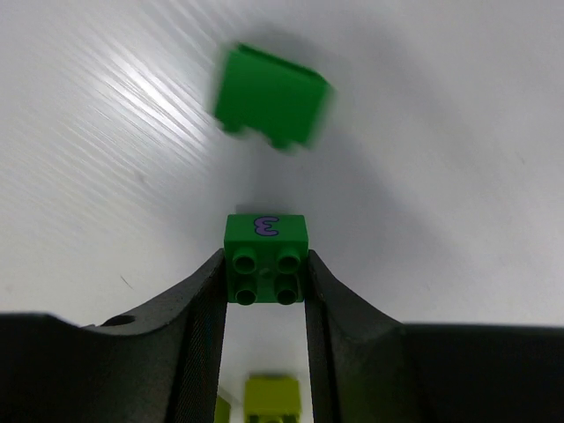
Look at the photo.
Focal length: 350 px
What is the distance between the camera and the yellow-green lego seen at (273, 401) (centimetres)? 18.6
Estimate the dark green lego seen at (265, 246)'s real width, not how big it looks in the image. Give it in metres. 0.030
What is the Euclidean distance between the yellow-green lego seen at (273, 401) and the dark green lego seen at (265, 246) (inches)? 4.2
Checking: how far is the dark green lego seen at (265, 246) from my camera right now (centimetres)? 12.8
